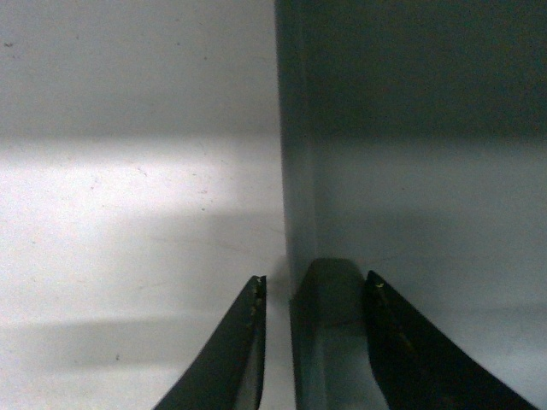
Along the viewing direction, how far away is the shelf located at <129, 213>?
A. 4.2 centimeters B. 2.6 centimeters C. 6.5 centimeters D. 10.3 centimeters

D. 10.3 centimeters

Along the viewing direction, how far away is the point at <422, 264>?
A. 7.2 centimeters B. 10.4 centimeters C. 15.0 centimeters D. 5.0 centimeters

B. 10.4 centimeters

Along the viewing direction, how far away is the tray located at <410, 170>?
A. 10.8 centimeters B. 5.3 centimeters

A. 10.8 centimeters

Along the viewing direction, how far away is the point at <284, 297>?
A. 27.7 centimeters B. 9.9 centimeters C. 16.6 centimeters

B. 9.9 centimeters

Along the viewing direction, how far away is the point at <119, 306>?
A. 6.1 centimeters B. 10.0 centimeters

B. 10.0 centimeters

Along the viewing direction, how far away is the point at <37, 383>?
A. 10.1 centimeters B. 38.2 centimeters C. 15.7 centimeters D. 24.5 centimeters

A. 10.1 centimeters

